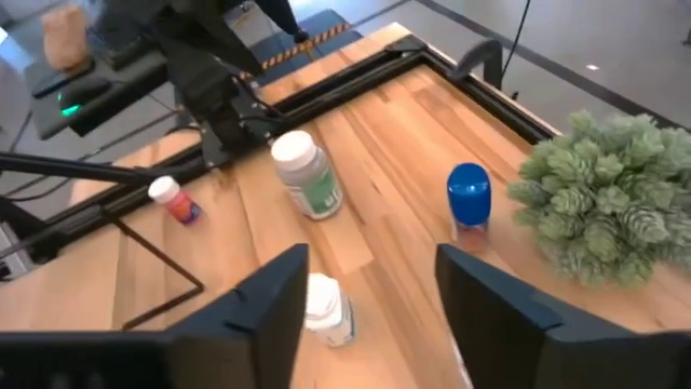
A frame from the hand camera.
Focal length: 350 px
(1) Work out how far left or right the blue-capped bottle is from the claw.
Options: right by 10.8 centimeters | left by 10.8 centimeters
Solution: right by 10.8 centimeters
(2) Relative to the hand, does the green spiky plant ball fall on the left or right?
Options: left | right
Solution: right
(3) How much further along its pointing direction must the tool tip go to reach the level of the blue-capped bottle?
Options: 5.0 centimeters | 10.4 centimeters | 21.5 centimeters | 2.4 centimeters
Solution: 21.5 centimeters
